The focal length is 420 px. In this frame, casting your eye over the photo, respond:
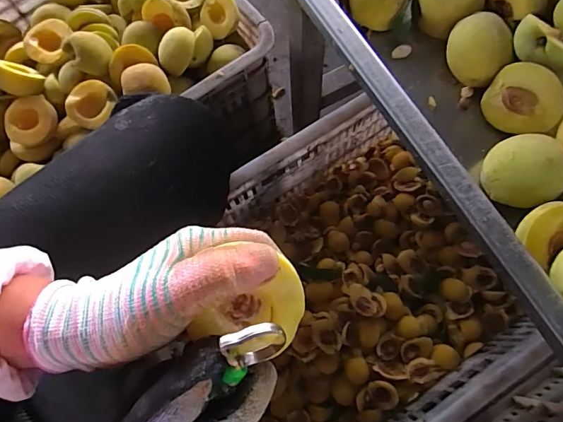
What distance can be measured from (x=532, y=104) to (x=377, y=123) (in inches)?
10.39

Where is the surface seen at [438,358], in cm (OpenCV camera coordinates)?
(19.6, 18.3, 51.8)

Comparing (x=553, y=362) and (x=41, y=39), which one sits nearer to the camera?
(x=41, y=39)

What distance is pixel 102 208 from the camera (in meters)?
0.368

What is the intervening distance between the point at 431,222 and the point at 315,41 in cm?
29.5

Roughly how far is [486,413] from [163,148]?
0.645 meters

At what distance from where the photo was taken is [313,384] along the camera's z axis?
1.737 ft

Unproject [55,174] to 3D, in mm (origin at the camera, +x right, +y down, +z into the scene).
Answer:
(-203, -33, 377)

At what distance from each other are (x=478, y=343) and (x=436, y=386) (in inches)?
3.39

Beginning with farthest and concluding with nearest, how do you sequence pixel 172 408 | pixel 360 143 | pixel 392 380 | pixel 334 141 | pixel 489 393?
pixel 360 143
pixel 334 141
pixel 392 380
pixel 489 393
pixel 172 408

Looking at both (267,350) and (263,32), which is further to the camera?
(263,32)

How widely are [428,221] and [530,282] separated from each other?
0.959 feet

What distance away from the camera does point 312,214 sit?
640 millimetres

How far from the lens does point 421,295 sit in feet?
1.826

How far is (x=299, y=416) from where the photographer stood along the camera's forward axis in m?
0.525

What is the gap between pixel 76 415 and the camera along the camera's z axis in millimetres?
315

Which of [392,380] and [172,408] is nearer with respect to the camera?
[172,408]

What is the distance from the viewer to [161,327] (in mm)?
209

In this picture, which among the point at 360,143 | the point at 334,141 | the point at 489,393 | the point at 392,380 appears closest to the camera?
the point at 489,393

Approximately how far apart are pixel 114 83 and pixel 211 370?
47.3 cm

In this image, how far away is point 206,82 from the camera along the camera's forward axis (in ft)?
1.814

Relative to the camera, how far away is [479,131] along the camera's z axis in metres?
0.389

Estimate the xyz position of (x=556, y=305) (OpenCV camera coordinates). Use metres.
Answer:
(0.187, 0.064, 0.282)
